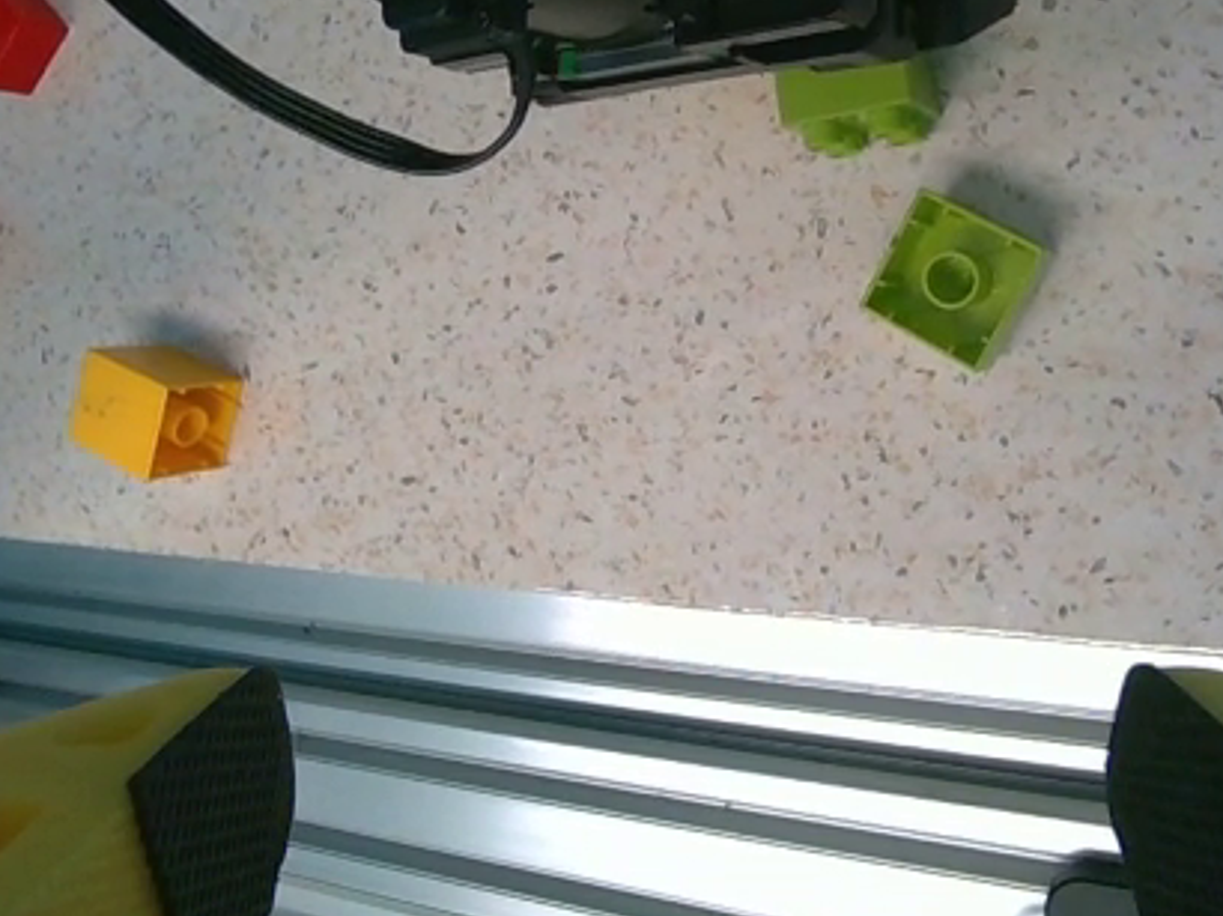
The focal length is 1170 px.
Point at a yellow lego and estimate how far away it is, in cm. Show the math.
Pixel: (156, 413)
Edges: (79, 393), (229, 431)
Apparent size = sqrt((229 - 79)**2 + (431 - 393)**2) = 155 px
Physical size ~ 4.8 cm
Distance from the camera = focal length * physical size / apparent size = 1170 * 4.8 / 155 = 36.2 cm
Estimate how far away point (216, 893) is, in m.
0.080
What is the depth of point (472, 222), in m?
0.347
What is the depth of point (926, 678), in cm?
29.4
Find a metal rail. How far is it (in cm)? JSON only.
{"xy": [568, 795], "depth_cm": 33.7}
